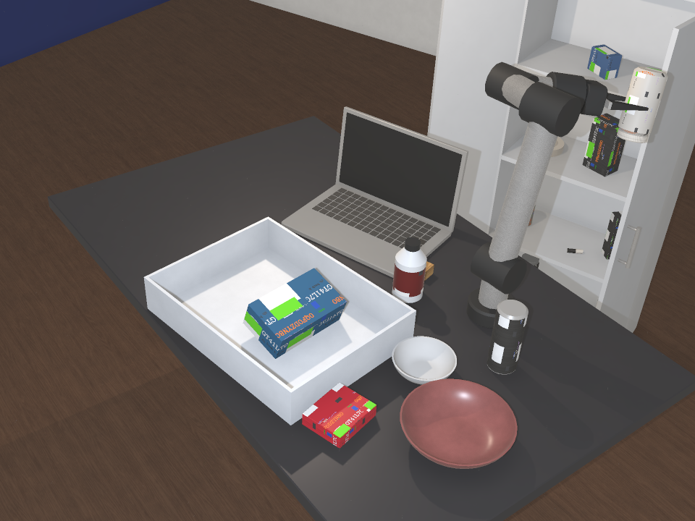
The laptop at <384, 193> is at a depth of 1.9 metres.
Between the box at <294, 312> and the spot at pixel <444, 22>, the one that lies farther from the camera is the spot at pixel <444, 22>.
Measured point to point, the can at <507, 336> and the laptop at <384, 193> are 0.6 metres apart.
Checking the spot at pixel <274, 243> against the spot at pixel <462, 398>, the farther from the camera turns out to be the spot at pixel <274, 243>.
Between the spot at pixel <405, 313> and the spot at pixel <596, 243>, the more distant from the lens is the spot at pixel <596, 243>.
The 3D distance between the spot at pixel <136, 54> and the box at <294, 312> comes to 3.6 metres.
